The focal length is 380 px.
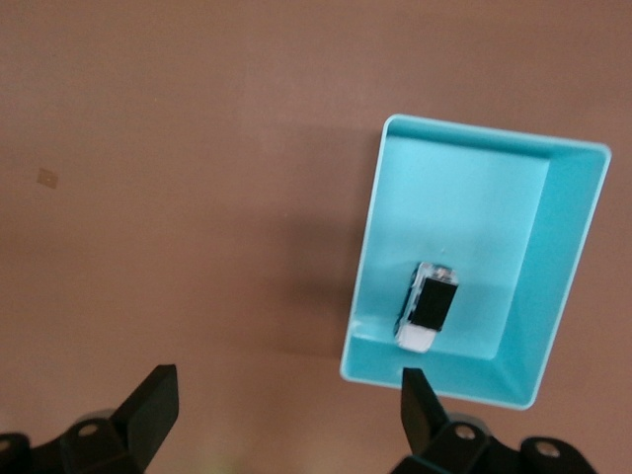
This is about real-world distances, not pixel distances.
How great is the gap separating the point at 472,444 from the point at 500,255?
47.6 cm

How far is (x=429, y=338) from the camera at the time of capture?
519 millimetres

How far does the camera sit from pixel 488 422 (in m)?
0.584

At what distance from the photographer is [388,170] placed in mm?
511

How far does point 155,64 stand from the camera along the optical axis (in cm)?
50.5

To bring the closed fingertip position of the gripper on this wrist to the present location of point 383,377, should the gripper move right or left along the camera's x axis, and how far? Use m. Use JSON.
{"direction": "right", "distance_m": 0.093}

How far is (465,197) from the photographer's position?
51.1 centimetres

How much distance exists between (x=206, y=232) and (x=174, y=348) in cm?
19.7

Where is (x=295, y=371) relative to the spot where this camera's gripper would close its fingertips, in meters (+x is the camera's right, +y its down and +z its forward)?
(-0.024, 0.146, 0.425)

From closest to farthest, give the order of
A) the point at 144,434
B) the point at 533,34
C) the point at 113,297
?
the point at 144,434 < the point at 533,34 < the point at 113,297

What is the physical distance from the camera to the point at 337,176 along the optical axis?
51.9 centimetres

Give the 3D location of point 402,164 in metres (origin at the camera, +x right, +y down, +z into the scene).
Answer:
(0.111, -0.099, 0.508)

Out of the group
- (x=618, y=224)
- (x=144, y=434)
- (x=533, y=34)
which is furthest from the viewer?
(x=618, y=224)

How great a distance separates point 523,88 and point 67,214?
0.654 metres

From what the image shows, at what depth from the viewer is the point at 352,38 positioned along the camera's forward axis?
48.1cm

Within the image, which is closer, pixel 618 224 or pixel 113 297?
pixel 618 224

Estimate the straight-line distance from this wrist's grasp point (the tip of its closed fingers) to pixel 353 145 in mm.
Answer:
395

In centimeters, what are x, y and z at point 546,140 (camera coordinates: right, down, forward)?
(23.8, -10.2, 39.5)

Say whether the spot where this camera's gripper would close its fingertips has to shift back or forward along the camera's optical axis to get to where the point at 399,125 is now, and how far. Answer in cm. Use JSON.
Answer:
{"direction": "forward", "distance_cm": 27.6}

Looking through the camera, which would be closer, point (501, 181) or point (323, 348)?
point (501, 181)

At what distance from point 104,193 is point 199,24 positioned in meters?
0.270

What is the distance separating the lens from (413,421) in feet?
0.423

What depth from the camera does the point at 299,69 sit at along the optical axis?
1.618 ft

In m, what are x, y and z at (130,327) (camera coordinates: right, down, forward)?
(-0.293, 0.139, 0.593)

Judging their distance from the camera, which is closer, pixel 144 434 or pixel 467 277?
pixel 144 434

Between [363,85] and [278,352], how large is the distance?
1.315 feet

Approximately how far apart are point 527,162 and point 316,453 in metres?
0.543
